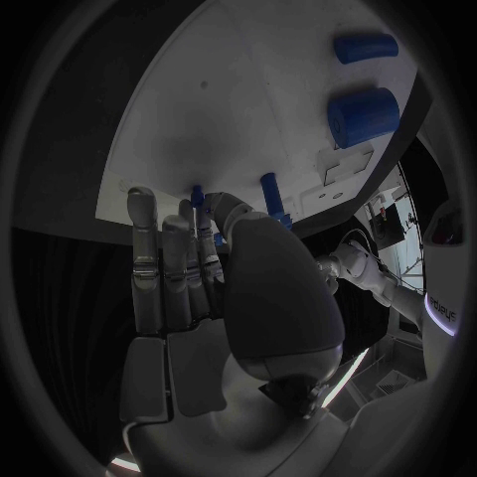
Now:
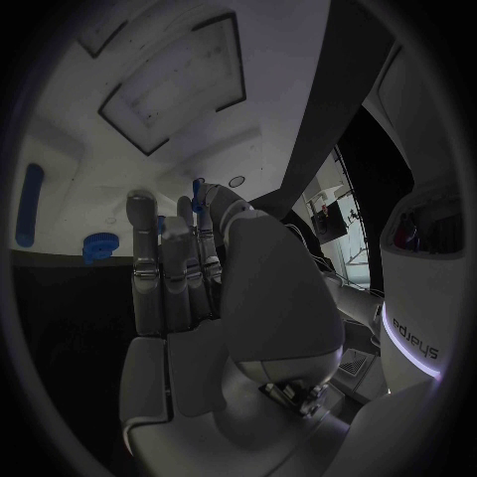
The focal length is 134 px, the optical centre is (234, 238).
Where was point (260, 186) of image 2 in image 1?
[345, 197]
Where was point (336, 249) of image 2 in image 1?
[393, 257]
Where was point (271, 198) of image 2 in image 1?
[347, 204]
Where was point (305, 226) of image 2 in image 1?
[363, 229]
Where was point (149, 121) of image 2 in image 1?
[333, 174]
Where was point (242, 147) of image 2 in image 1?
[348, 180]
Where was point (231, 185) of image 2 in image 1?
[332, 197]
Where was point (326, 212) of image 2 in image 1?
[384, 215]
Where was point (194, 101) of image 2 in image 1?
[347, 169]
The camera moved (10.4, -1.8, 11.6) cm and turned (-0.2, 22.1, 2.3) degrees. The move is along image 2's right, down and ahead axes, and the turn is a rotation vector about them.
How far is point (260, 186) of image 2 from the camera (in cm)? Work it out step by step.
Match in image 1: (345, 197)
Lens distortion: too large to triangulate
Estimated depth ≈ 21.5 cm
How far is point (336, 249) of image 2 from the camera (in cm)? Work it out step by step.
Match in image 1: (393, 257)
Lens distortion: too large to triangulate
Estimated depth ≈ 288.7 cm
